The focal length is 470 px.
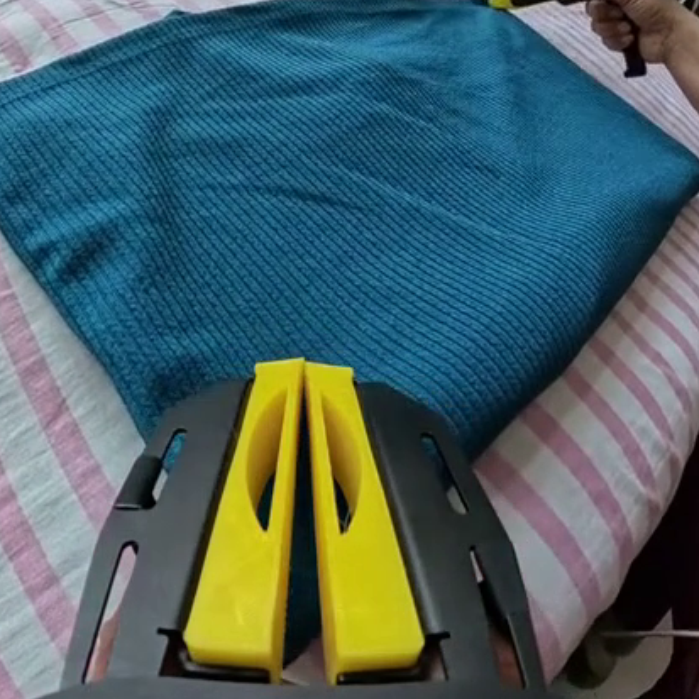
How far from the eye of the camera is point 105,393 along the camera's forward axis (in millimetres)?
193

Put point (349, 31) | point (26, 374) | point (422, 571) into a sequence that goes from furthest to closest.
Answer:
point (349, 31), point (26, 374), point (422, 571)

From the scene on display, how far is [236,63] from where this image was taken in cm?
29.7

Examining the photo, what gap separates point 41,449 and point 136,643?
0.15 m

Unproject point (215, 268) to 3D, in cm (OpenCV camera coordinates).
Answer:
(-6.6, -4.1, 22.8)

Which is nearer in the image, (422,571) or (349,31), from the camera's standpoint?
(422,571)

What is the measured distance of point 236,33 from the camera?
12.40 inches

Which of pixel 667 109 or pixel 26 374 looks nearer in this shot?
pixel 26 374

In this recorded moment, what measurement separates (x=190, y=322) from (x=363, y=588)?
16.2 cm

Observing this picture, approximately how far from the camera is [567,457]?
0.786 feet

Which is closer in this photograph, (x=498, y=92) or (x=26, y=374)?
(x=26, y=374)

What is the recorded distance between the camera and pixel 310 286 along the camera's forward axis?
0.24m

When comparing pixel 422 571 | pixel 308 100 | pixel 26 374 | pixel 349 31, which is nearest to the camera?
pixel 422 571

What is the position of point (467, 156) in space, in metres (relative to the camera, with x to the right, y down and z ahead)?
(0.087, -0.137, 0.322)

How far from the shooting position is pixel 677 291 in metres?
0.34

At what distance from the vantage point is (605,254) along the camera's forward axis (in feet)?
0.89

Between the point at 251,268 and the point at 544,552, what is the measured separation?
0.671ft

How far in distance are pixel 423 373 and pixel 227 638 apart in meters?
0.16

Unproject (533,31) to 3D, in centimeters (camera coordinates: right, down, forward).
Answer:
(24.3, -40.0, 50.6)

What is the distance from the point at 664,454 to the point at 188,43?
0.43 meters

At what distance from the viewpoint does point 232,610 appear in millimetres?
64

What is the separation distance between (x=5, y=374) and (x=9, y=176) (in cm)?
11.4

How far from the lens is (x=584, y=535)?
224mm
